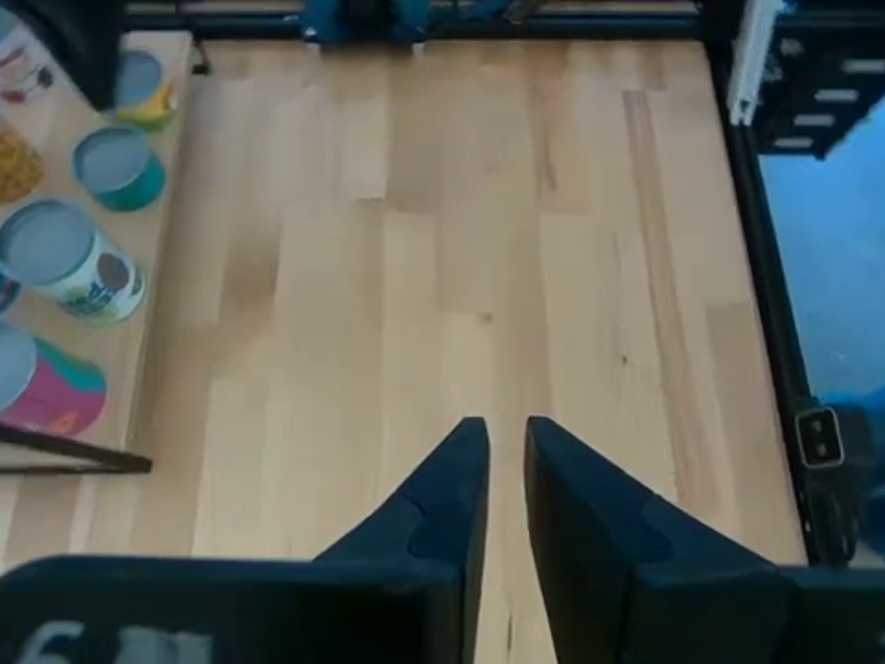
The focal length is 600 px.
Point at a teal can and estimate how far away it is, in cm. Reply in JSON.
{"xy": [118, 168], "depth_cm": 47.0}
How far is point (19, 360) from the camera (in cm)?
36.8
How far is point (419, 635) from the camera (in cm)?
3.6
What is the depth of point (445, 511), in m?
0.068
